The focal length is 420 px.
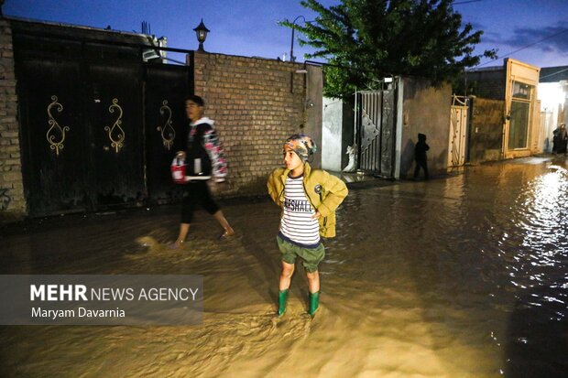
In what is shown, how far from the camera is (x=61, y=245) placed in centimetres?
573

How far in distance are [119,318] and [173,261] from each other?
1.48 m

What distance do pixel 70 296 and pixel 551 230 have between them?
23.1ft

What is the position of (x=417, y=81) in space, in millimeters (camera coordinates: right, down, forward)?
(4231, -3431, 13445)

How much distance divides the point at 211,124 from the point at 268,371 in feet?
11.3

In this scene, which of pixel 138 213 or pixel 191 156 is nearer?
pixel 191 156

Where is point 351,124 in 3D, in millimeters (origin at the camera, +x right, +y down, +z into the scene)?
(2427, -2311, 15266)

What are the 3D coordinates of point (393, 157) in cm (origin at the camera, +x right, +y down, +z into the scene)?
(346, -98, 1338)

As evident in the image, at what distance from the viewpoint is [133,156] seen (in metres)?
8.01

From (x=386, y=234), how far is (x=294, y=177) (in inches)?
140

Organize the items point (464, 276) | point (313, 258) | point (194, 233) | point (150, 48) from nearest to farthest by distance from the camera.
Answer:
point (313, 258), point (464, 276), point (194, 233), point (150, 48)

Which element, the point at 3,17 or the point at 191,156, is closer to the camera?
the point at 191,156

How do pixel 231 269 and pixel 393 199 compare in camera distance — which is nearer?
pixel 231 269

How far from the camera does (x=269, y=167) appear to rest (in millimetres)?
10125

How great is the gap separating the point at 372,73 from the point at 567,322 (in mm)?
10893

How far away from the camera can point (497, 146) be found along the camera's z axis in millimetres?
20078

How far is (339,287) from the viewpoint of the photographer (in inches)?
173

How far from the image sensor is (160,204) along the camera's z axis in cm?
851

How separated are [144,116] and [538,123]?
78.7ft

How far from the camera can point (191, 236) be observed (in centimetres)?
625

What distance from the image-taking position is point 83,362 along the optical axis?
118 inches

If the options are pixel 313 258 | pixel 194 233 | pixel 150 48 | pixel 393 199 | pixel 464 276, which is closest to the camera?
pixel 313 258

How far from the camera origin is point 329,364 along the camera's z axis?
9.78ft
